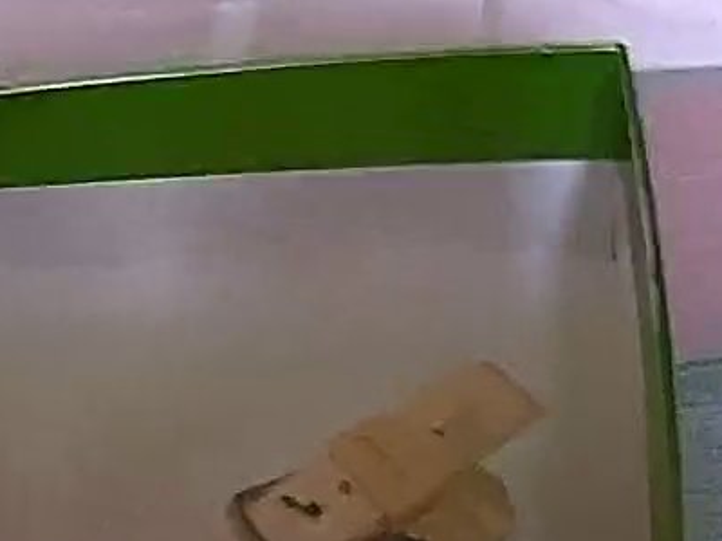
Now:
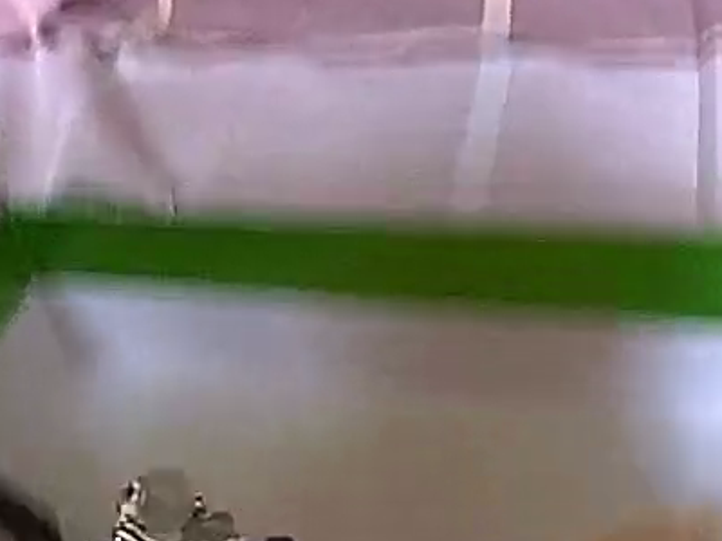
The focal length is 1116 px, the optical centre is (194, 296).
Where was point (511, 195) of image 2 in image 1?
[275, 47]
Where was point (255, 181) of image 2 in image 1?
[3, 70]
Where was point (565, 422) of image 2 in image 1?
[339, 290]
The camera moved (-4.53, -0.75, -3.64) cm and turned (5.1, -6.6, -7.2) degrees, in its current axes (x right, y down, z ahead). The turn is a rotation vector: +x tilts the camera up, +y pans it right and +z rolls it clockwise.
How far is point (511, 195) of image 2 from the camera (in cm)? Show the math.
Same point in image 1: (275, 47)
Lens distortion: too large to triangulate
Depth by eye ≈ 45.5 cm
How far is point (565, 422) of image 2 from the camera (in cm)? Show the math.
Same point in image 1: (339, 290)
Lens distortion: too large to triangulate
Depth by eye ≈ 34.9 cm
